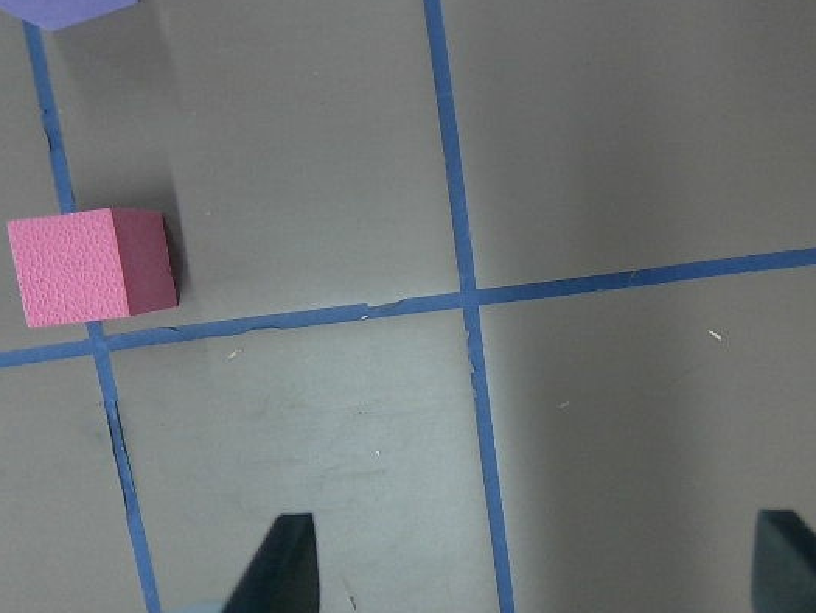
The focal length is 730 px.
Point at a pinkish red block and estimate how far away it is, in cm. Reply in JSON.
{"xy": [87, 265], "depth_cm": 39.2}
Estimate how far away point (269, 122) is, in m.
0.433
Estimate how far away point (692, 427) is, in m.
0.455
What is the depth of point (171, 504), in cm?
47.9
